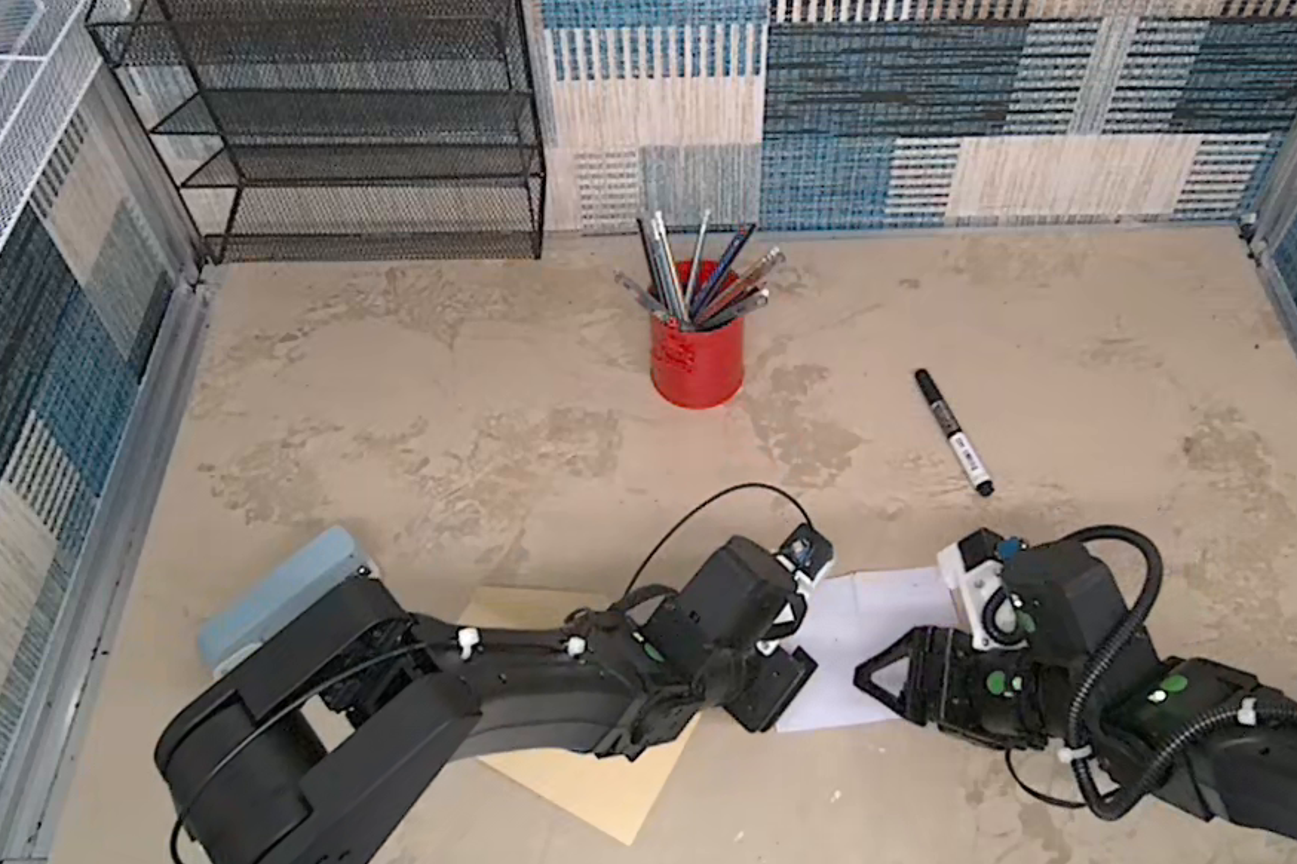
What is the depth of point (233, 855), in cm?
46.5
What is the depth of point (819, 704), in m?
0.888
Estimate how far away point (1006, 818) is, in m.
0.849
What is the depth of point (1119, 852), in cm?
83.0
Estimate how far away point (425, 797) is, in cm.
49.1
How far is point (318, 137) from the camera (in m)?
1.156
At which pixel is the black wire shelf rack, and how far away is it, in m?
(306, 91), 1.105 m
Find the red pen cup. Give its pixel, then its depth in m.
(695, 364), 1.036 m
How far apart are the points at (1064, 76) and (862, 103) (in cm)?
20.0
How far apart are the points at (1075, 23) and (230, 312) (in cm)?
90.7
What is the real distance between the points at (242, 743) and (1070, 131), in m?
0.997
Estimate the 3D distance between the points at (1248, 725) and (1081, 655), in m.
0.100
